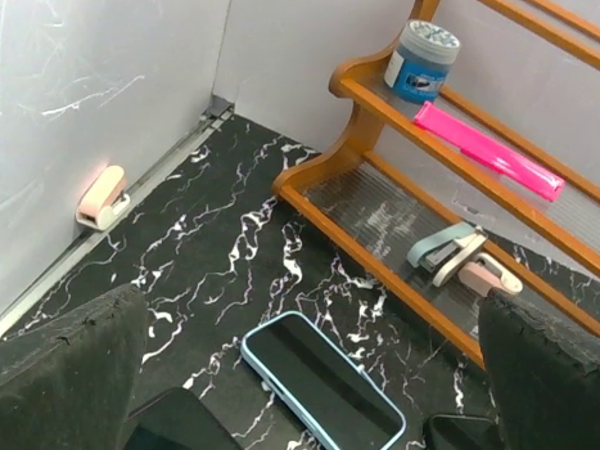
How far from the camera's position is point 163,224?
0.584 metres

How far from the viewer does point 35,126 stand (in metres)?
0.431

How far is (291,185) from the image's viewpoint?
0.659m

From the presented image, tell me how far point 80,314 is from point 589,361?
10.0 centimetres

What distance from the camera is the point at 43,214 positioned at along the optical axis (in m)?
0.495

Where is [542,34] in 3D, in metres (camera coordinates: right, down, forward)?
(0.218, -0.171, 0.490)

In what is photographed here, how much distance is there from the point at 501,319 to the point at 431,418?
0.393m

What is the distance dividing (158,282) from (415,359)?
10.24 inches

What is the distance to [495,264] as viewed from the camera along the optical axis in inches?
24.35

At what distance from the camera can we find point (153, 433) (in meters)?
0.406

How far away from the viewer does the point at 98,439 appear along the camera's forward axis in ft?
0.388

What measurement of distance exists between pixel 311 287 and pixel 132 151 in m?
0.251

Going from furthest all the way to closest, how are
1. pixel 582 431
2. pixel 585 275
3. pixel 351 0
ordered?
pixel 585 275 > pixel 351 0 > pixel 582 431

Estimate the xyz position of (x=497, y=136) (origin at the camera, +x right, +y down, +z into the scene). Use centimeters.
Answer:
(24.1, -10.7, 66.7)

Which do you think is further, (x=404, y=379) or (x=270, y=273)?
(x=270, y=273)

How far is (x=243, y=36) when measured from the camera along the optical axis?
2.450ft

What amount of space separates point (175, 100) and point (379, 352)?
38.7 cm

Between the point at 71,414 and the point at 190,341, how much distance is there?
39.1cm

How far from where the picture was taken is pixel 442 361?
55.1 centimetres

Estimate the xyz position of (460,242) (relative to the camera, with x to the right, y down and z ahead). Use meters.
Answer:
(0.184, 0.020, 0.627)

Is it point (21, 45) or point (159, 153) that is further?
point (159, 153)

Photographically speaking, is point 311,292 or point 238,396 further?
point 311,292

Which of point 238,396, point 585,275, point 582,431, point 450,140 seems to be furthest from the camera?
point 585,275
